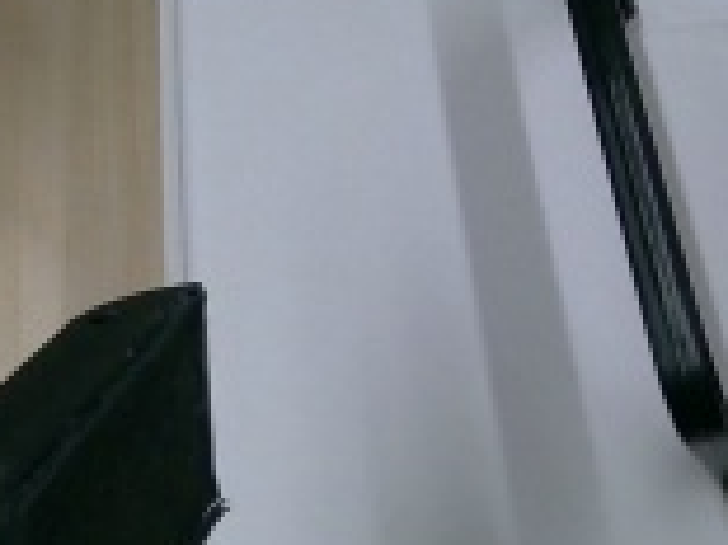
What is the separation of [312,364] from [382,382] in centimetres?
1.2

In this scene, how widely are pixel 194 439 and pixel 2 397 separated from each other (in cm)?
1.8

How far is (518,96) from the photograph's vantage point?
0.630 ft

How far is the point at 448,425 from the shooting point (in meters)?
0.166

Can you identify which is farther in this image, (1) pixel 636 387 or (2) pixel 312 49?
(2) pixel 312 49

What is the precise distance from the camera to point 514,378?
6.65 inches

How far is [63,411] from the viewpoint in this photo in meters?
0.075

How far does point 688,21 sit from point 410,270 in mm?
85

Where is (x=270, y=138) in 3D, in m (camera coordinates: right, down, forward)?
(-0.016, -0.024, 0.187)

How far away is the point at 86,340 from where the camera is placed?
8.6 centimetres

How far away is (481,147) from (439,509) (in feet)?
0.218

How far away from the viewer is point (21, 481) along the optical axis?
0.067 meters

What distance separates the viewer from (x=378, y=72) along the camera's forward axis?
0.194 meters

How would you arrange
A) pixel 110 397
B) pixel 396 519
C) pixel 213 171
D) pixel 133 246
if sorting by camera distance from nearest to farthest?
pixel 110 397 < pixel 396 519 < pixel 213 171 < pixel 133 246

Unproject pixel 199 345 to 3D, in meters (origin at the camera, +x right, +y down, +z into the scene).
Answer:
(-0.014, 0.006, 0.092)

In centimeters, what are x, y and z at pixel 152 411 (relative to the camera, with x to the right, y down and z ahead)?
(-1.6, 1.1, 8.3)

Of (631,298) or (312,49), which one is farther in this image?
(312,49)

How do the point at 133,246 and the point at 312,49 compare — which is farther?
the point at 133,246

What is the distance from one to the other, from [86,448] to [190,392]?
0.017 metres

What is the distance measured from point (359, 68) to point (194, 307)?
0.112 metres

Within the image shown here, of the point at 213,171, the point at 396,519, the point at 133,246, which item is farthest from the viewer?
the point at 133,246

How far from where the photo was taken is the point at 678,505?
0.527 feet

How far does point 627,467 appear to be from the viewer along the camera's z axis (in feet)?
0.535
